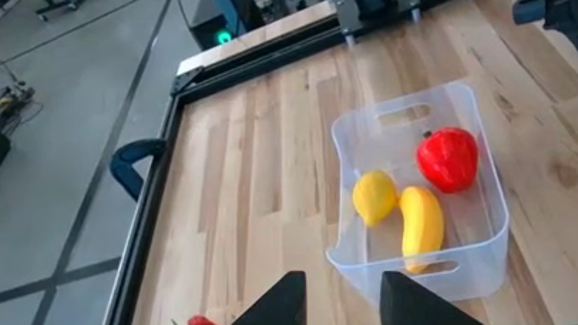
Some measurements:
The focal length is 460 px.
In the image, the sideways direction toward the red fruit at (449, 158) for the gripper is right.
To align with the gripper, the lemon must be shifted in the image frame to the left.
With the camera unmoved, the horizontal direction the banana must move in to be centred is left.
The banana is the target; the vertical direction the red fruit at (449, 158) needs to travel in the image is down.
